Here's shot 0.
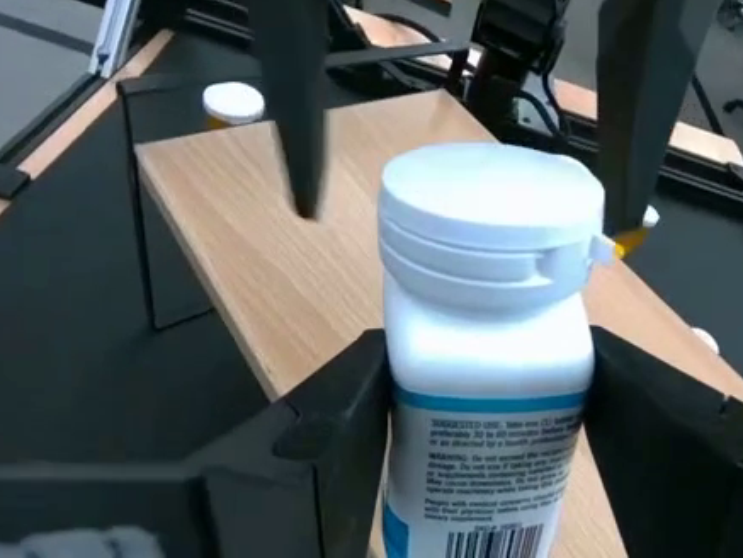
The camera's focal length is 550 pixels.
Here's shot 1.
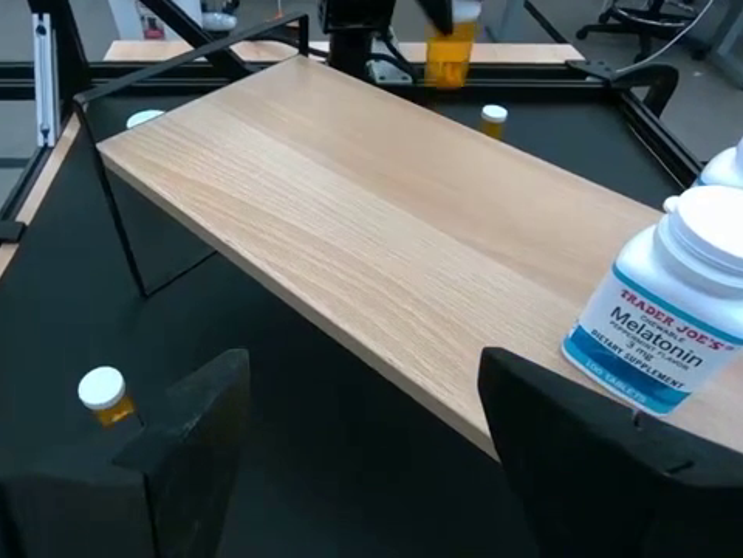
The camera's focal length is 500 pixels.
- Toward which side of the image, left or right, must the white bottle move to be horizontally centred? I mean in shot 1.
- Left
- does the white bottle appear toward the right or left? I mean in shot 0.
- Right
